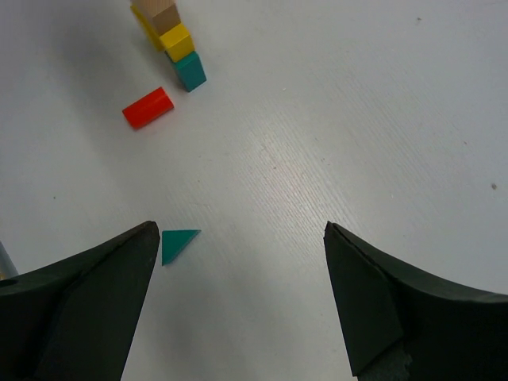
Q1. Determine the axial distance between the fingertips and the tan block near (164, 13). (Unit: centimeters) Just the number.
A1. 20.1

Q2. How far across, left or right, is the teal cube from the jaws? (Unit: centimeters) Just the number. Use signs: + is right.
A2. -6.1

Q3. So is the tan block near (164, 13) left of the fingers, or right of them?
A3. left

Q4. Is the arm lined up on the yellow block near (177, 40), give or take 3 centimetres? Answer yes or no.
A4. no

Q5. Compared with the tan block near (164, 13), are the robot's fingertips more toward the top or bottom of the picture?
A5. bottom

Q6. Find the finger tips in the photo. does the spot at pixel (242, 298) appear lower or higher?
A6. lower

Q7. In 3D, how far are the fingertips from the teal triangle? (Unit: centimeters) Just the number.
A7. 17.8

